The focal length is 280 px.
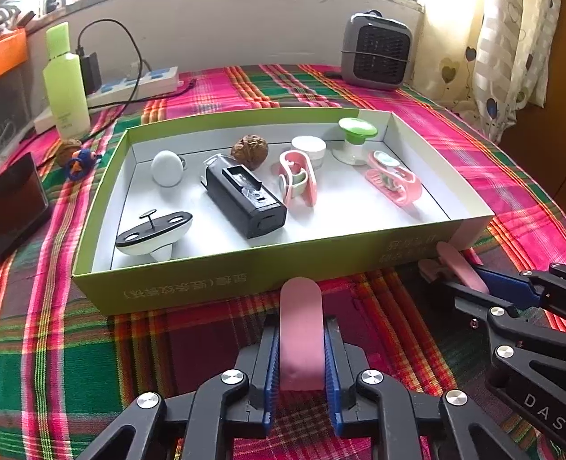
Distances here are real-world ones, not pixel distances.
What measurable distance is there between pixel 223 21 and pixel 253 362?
0.609 meters

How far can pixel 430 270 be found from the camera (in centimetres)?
14.6

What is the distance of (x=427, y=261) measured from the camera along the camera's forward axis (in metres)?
0.153

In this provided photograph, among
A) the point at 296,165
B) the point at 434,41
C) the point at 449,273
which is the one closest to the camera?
the point at 449,273

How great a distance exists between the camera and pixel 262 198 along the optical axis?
0.155 meters

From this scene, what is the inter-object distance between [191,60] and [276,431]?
0.619 metres

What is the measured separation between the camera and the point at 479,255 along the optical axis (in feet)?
0.543

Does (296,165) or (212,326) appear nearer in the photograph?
(212,326)

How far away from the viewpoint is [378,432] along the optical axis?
0.177 feet

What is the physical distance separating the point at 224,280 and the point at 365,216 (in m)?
0.107

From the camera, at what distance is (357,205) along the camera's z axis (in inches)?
7.39

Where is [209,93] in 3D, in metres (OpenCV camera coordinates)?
(-0.102, -0.188, 0.339)

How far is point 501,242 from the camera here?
177 millimetres

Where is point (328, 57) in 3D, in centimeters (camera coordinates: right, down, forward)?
(10.1, -41.9, 56.6)

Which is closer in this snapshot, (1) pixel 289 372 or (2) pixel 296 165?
(1) pixel 289 372

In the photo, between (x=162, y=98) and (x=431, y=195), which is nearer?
(x=431, y=195)

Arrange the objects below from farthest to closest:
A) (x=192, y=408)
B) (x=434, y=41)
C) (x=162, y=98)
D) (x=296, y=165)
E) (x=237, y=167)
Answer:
(x=434, y=41), (x=162, y=98), (x=296, y=165), (x=237, y=167), (x=192, y=408)

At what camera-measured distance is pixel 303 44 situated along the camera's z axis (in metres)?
0.530

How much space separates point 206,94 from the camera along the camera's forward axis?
336mm

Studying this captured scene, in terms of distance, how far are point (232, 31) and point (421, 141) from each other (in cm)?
48.6

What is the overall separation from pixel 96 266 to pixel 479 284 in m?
0.205

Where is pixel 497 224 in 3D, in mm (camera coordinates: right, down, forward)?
(189, -9, 193)
